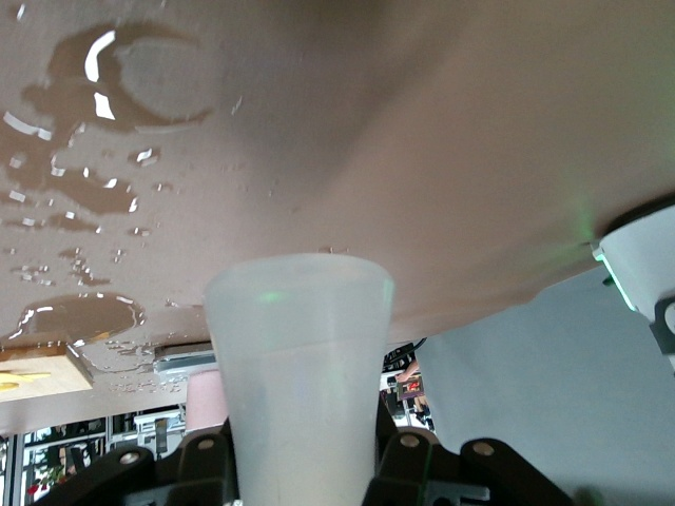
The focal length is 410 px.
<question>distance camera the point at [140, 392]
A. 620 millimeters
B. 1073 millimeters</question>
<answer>B</answer>
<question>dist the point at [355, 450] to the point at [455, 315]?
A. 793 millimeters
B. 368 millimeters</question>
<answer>A</answer>
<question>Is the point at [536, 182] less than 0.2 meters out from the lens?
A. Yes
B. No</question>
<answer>B</answer>
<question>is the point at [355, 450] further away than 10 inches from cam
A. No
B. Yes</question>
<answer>A</answer>
